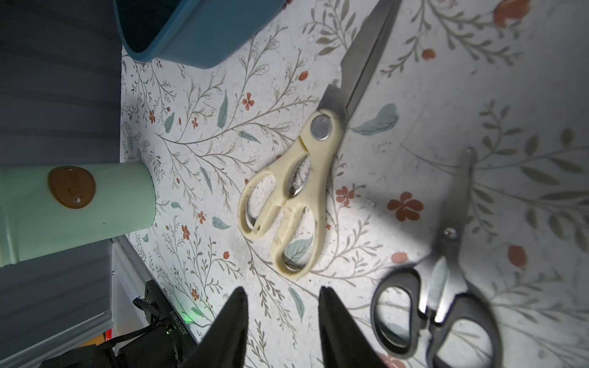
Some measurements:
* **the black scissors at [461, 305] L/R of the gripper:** right
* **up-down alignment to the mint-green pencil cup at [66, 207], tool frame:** down: 4 cm
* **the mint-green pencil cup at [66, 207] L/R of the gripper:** left
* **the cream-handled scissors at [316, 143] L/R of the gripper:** right
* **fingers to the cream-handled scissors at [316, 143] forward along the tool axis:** 7 cm
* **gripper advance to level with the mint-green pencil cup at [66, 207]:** 13 cm
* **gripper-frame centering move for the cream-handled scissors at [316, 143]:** right: 2 cm, up: 5 cm
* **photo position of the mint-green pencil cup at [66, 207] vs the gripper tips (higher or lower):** higher
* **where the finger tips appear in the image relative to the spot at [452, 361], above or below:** above
